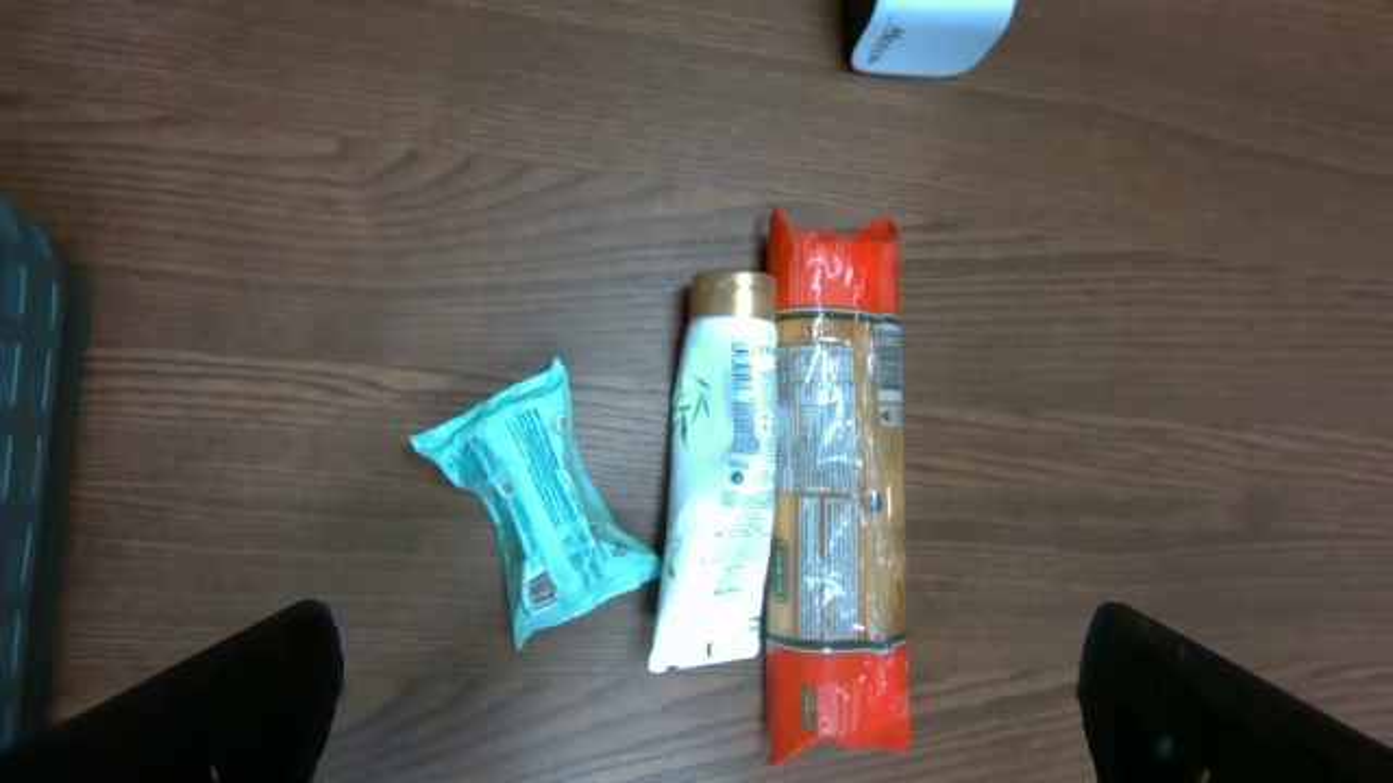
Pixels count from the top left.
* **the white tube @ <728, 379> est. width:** 5.4 centimetres.
